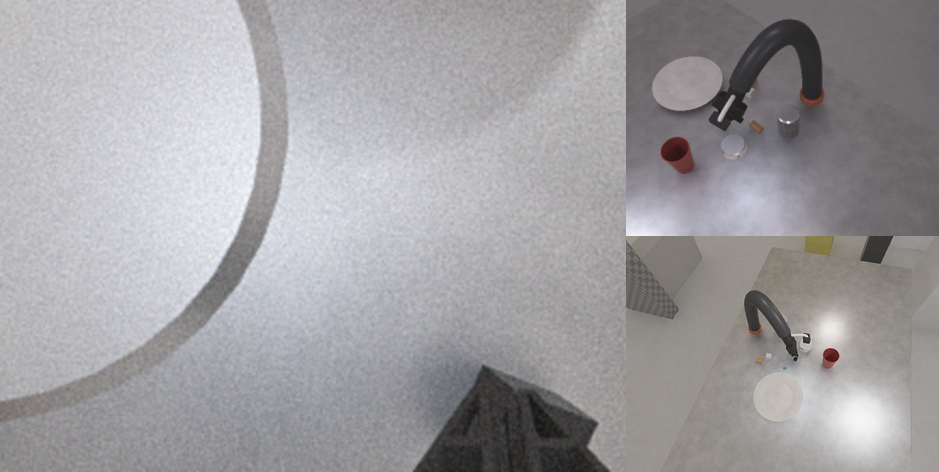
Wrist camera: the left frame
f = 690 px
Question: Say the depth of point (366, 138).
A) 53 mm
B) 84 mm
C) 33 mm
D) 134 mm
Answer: D

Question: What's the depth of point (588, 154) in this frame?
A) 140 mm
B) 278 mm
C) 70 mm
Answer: A

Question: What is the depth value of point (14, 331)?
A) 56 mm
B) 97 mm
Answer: B

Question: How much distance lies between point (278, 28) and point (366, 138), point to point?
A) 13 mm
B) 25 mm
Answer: B

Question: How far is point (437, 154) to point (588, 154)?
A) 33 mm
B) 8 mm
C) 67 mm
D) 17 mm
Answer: A

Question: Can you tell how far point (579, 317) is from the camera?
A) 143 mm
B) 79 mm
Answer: A

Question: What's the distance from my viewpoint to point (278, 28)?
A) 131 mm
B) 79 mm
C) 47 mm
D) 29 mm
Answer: A

